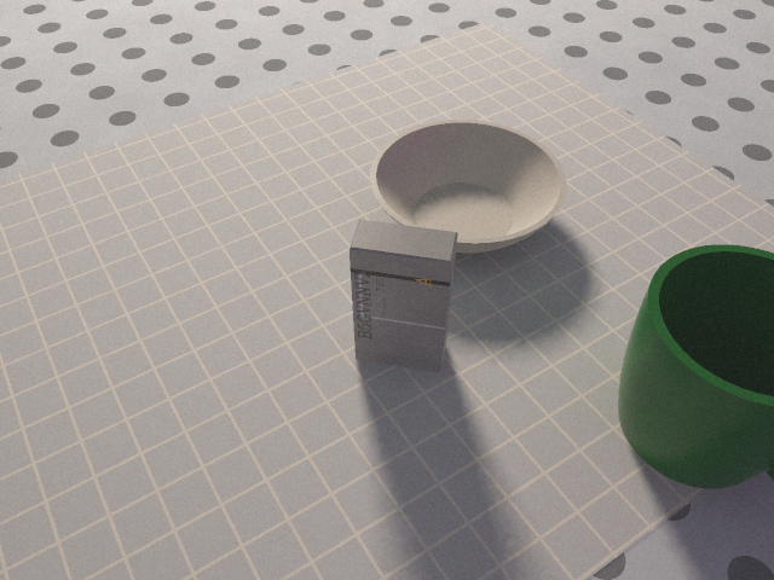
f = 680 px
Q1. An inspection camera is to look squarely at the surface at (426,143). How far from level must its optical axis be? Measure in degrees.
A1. 33°.

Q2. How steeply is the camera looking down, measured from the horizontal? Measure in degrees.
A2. 48°.

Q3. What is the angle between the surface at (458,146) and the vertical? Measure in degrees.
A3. 38°.

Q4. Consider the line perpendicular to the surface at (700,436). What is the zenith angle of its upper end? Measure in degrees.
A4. 87°.

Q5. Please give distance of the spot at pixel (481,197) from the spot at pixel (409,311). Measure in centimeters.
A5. 13.8 cm.

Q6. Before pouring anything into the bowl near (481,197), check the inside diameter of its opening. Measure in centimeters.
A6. 10.1 cm.

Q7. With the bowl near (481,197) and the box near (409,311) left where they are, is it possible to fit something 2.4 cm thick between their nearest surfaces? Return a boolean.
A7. True

